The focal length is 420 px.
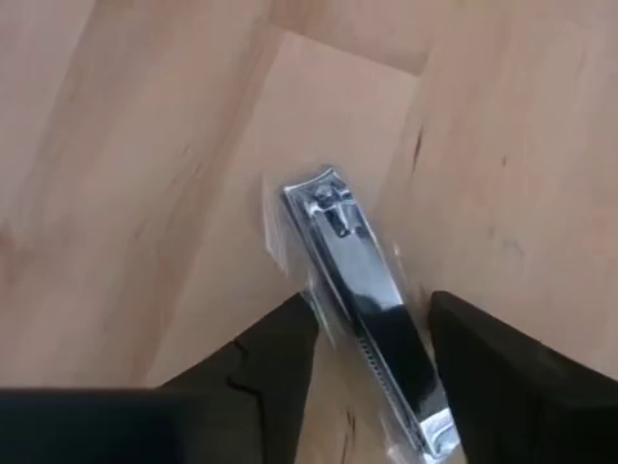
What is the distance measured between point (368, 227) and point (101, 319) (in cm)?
6.5

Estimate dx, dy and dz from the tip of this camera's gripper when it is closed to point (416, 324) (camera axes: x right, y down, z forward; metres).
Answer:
(0.005, 0.002, -0.014)

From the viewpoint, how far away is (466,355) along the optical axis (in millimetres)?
79

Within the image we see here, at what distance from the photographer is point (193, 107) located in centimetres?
10.2

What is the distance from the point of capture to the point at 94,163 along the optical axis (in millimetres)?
102

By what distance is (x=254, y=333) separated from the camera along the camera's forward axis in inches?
3.13

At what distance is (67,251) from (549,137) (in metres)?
0.12

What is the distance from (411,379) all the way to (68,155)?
95 mm

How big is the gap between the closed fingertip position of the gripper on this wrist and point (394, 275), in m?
0.02

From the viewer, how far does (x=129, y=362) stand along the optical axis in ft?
0.33

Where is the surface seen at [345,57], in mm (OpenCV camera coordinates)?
(9, -42, 101)

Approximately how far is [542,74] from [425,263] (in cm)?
5.6

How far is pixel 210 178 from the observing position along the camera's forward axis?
99mm

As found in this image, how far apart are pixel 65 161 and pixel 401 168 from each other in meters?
0.08

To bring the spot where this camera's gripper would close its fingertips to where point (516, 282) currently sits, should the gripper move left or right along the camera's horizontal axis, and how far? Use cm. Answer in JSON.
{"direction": "right", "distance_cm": 3.0}

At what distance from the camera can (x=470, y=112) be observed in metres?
0.10

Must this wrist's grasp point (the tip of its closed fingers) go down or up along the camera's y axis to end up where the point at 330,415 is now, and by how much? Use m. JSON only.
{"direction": "down", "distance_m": 0.022}

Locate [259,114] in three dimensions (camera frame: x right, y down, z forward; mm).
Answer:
(-11, -28, 101)

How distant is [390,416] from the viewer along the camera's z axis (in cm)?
9.2

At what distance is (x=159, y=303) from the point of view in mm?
100

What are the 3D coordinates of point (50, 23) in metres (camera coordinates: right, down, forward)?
(-0.062, -0.050, 0.105)
